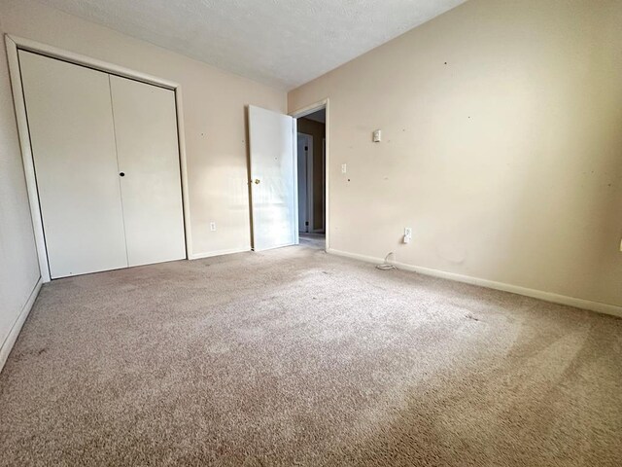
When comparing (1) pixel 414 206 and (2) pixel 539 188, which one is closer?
(2) pixel 539 188

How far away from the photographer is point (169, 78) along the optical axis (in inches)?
107

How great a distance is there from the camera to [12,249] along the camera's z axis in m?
1.45

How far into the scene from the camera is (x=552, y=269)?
5.74 ft

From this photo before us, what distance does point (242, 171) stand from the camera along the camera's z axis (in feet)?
11.1

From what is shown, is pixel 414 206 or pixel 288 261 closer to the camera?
pixel 414 206

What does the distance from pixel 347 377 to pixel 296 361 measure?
24 centimetres

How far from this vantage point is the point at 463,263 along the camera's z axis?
2168 mm

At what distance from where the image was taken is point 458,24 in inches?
79.4

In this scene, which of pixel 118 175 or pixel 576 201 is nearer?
pixel 576 201

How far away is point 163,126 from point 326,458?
10.6ft

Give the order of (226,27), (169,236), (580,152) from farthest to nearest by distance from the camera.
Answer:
(169,236) > (226,27) > (580,152)

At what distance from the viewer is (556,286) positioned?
5.72 feet

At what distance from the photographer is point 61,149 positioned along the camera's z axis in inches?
87.4

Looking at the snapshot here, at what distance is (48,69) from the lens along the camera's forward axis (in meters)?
2.12

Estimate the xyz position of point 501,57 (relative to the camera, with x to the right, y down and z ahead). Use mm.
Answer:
(1421, -1312, 1843)

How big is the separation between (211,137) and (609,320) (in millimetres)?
3835

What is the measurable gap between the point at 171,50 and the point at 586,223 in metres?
3.97

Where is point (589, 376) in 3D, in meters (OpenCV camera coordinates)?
(1.15, 0.59, 1.02)

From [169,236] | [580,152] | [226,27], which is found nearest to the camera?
[580,152]

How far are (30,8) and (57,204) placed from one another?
1583 mm

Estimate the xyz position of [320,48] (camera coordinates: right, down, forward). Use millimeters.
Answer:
(97, -1950, 2596)

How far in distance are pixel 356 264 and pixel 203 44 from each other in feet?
9.28
